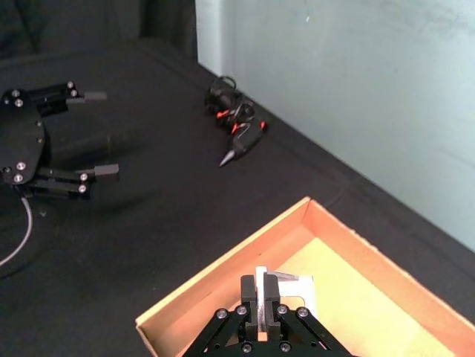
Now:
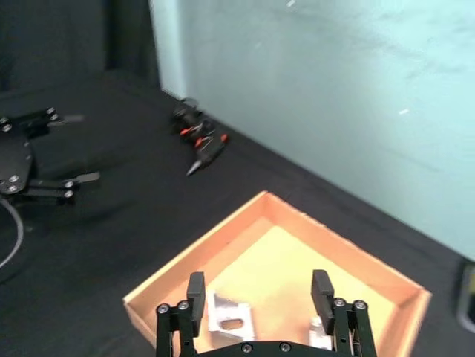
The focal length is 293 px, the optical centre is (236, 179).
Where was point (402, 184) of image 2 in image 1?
[460, 193]
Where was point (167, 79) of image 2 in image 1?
[205, 52]
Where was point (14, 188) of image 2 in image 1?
[20, 178]
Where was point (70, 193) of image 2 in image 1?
[84, 187]
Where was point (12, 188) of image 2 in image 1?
[18, 178]
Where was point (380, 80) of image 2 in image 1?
[454, 70]
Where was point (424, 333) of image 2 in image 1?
out of view
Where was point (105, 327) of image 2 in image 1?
[113, 343]
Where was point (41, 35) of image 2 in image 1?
out of view
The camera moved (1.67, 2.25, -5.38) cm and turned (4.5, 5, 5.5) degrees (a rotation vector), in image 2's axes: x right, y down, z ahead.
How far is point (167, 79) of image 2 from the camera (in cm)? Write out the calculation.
Match in image 1: (205, 52)
Lens distortion: small
Corrected for the turn = (205, 52) rotated by (-4.5, -5, -5.5) degrees = (169, 82)
Shift in y = 82 - 79 = 3 px, too small to triangulate
Depth by eye ≈ 100.6 cm
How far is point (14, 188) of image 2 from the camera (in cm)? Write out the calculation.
Match in image 1: (20, 178)
Lens distortion: small
Corrected for the turn = (20, 178) rotated by (-4.5, -5, -5.5) degrees = (-22, 225)
Shift in y = 225 - 188 = 37 px
Pixels from centre = 225 - 179 = 46 px
Depth = (focal length · move down - pixels from centre · move ahead) / shift = (293 · 2.25 - 46 · (-5.38)) / 37 = (659.25 - (-247.48)) / 37 = 906.73 / 37 = 24.5 cm
